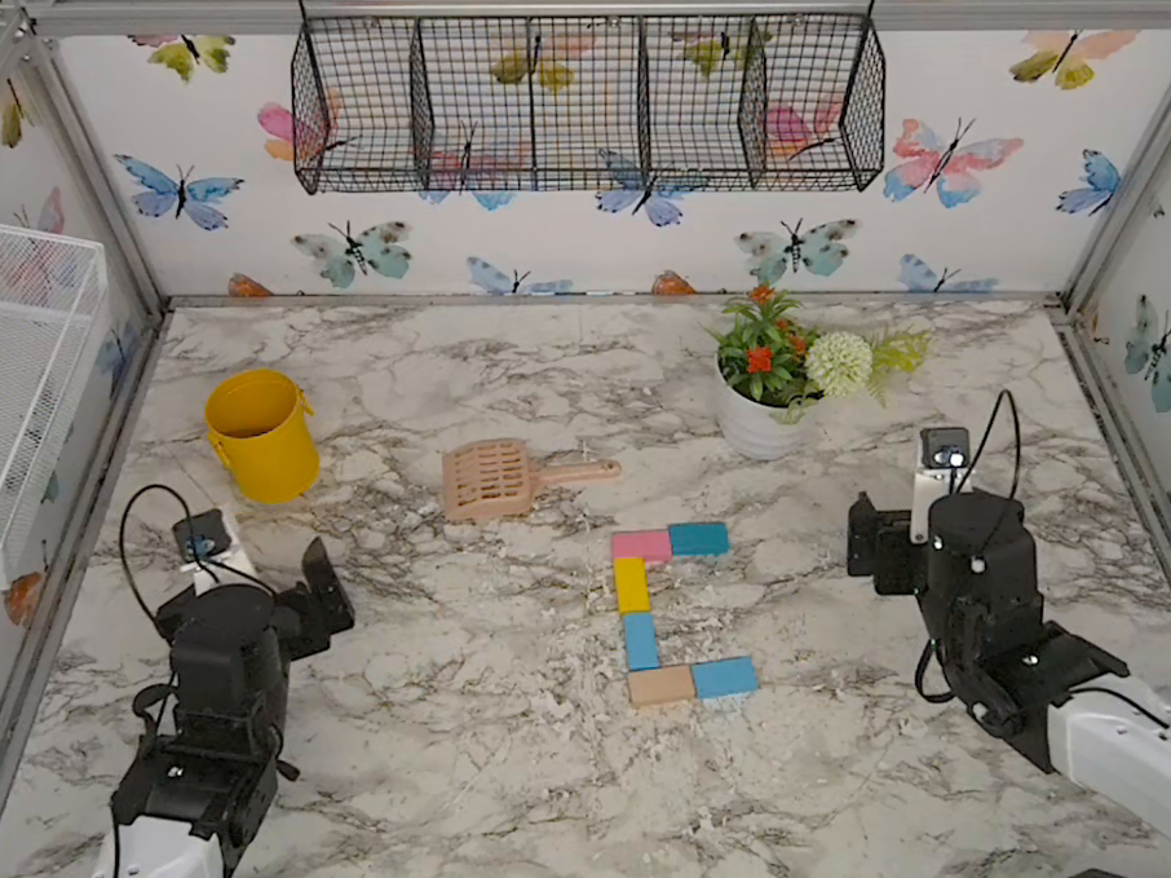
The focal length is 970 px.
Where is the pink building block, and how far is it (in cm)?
(649, 546), 100.6 cm
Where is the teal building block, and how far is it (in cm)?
(686, 538), 101.0 cm
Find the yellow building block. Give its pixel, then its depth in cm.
(631, 588), 97.2 cm
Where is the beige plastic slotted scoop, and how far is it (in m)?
(485, 480), 1.050 m
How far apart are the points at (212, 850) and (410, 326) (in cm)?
73.9
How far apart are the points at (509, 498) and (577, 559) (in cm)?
9.6
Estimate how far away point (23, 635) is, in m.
1.00
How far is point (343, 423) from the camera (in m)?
1.12
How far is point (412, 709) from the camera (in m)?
0.91
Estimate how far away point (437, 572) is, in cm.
99.5
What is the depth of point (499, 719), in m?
0.90
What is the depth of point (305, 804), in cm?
85.0
